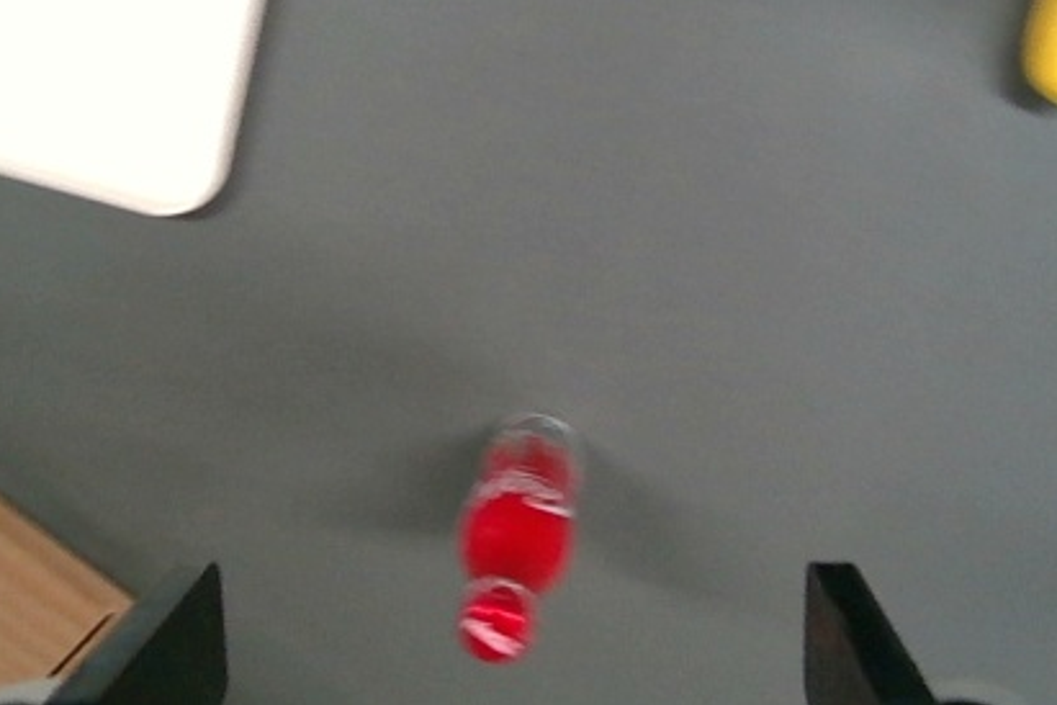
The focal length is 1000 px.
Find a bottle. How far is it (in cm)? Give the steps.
Position in the image: (520, 505)
Endpoints: (462, 533), (572, 544)
Apparent size = √((572 - 462)² + (544 - 533)²) = 111 px
Actual size ≈ 5.3 cm
Depth = focal length · actual size / apparent size = 1000 · 5.3 / 111 = 47.7 cm
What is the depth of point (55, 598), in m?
0.57
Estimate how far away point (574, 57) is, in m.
0.54
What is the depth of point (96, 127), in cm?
55.5
